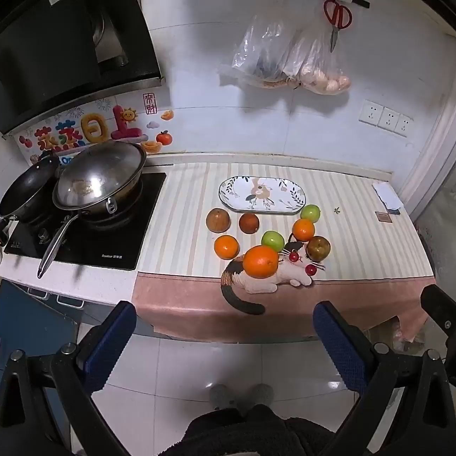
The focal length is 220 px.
In this image, is the small orange seen at <226, 247> narrower than 0.05 metres?
Answer:
no
Depth of the brown fruit seen at <217, 218> from the viewer?
Answer:
approximately 0.561 metres
How long is it, the patterned oval plate?
Answer:
approximately 0.277 metres
